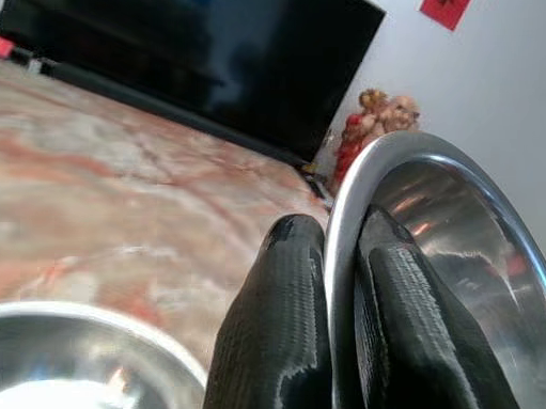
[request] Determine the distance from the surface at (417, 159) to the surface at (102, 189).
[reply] 45 centimetres
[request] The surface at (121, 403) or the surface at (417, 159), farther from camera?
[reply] The surface at (121, 403)
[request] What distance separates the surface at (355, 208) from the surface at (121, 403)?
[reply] 20 centimetres
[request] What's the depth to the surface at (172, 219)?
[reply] 52 centimetres
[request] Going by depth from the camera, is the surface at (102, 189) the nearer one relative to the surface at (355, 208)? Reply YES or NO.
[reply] NO
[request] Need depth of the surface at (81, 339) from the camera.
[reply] 25 centimetres
